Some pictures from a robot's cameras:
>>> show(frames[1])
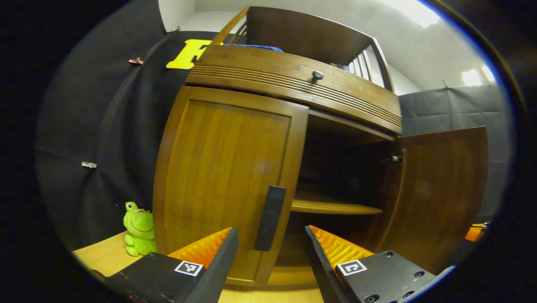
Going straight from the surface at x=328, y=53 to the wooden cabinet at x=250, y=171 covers 80cm.
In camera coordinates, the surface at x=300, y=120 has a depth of 31cm.
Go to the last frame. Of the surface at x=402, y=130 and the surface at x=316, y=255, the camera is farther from the surface at x=402, y=130.
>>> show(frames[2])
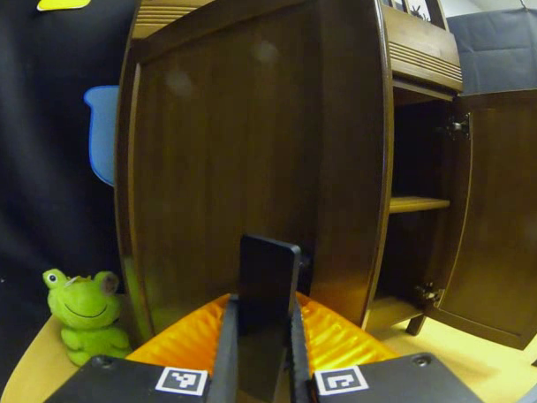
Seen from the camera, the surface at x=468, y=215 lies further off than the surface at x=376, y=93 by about 31cm.
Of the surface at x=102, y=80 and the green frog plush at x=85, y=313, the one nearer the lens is the green frog plush at x=85, y=313.
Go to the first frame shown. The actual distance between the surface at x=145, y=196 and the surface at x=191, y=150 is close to 69cm.
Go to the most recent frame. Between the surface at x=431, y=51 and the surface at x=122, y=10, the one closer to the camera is the surface at x=431, y=51.
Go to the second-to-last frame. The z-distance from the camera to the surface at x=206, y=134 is 29cm.
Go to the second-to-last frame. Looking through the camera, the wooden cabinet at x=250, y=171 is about 29cm away.
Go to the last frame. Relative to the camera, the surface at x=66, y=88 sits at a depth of 57cm.
